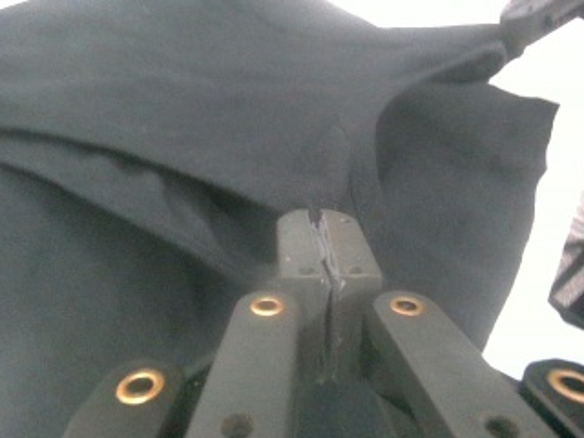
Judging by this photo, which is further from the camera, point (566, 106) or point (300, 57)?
point (566, 106)

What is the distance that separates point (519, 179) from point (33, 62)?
0.307 meters

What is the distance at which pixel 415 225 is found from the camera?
21.8 cm

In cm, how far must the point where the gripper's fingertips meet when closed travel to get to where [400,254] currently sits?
10.4

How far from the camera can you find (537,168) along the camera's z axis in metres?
0.267

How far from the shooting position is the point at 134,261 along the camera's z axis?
175mm

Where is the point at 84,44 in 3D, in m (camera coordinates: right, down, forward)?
(-0.132, -0.111, 0.245)

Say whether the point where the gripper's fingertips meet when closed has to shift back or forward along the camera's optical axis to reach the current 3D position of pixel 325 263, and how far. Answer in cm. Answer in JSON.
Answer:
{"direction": "back", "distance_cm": 2.5}

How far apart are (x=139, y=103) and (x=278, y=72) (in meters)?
0.089

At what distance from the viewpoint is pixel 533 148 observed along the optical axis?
27.7cm

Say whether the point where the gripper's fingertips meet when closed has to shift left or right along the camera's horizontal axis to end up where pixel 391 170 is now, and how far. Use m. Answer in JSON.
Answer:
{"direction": "right", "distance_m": 0.054}

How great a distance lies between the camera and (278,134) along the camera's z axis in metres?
0.220

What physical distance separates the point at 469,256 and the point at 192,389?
0.621 feet

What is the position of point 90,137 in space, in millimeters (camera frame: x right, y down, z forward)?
(-103, -41, 198)

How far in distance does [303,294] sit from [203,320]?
0.099m

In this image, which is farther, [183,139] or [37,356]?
[183,139]

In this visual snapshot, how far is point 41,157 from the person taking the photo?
0.624ft

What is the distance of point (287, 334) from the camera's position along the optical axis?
64mm

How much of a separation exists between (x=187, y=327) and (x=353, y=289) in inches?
4.23

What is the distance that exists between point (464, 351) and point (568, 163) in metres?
0.292

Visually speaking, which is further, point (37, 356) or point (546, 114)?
point (546, 114)

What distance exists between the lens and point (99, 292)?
164 millimetres

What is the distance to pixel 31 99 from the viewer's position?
20.7 cm

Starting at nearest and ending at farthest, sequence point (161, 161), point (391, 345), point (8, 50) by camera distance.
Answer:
point (391, 345), point (161, 161), point (8, 50)

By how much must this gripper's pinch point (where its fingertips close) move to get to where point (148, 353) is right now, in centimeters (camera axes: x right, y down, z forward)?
(-6.2, 4.6, 4.0)

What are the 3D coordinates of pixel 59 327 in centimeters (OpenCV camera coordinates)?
(-9.0, 4.2, 14.8)

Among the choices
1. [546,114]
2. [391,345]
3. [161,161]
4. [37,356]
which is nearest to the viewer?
[391,345]
